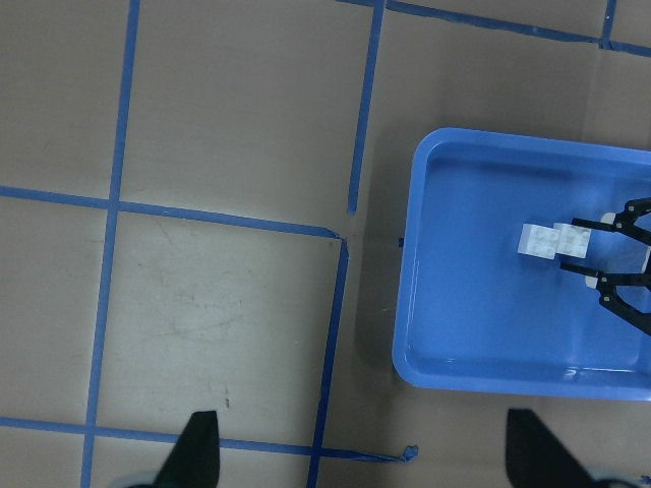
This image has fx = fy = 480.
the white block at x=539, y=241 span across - 4cm
